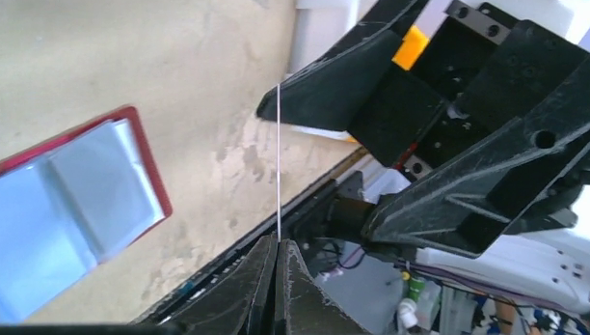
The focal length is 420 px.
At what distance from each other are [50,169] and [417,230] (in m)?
0.244

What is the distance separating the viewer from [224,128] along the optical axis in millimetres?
422

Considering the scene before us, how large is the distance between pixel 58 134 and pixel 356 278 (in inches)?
23.09

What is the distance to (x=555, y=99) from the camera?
170mm

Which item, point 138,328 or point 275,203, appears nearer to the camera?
point 138,328

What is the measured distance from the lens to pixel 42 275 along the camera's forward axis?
288mm

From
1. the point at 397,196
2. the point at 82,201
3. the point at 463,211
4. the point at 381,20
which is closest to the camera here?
the point at 397,196

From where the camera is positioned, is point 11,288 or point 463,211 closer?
point 463,211

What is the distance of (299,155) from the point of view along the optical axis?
1.791 ft

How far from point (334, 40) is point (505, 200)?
0.314m

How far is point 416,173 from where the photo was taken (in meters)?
0.231

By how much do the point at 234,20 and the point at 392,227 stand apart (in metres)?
0.315

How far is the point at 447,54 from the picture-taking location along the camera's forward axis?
0.229m

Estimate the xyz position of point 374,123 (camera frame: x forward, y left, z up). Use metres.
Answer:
(0.237, -0.046, 0.025)

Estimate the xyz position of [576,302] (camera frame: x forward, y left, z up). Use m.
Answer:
(0.426, -0.298, -0.143)

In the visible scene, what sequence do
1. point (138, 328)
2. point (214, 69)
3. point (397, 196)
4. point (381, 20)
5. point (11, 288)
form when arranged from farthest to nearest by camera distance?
point (214, 69) → point (11, 288) → point (381, 20) → point (397, 196) → point (138, 328)

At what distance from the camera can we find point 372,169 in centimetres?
73.1

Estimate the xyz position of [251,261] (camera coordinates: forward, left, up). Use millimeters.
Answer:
(114, 12, -26)

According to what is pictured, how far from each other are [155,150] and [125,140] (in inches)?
1.34

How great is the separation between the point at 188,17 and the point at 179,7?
12mm

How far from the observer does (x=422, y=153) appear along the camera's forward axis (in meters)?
0.232

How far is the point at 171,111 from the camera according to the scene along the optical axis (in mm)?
363

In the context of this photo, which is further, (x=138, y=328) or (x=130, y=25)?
(x=130, y=25)
